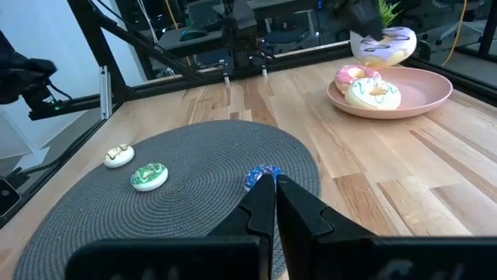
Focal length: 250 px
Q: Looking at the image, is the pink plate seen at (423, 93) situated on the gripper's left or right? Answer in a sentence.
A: With respect to the fingers, the pink plate seen at (423, 93) is located on the right.
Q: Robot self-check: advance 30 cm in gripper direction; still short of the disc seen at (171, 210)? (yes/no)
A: No.
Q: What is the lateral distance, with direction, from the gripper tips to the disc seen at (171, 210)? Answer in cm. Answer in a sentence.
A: To be in line with the disc seen at (171, 210), the fingertips should slide 11.1 cm to the left.
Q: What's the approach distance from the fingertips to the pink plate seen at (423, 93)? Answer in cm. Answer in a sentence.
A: Depth-wise, along the approach, the pink plate seen at (423, 93) lies in front of the fingers by 34.0 cm.
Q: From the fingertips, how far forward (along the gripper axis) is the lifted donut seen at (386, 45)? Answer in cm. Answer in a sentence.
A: The forward offset of the lifted donut seen at (386, 45) from the gripper's fingertips along the tool axis is 31.9 cm.
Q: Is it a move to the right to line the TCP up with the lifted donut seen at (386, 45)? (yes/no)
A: Yes.
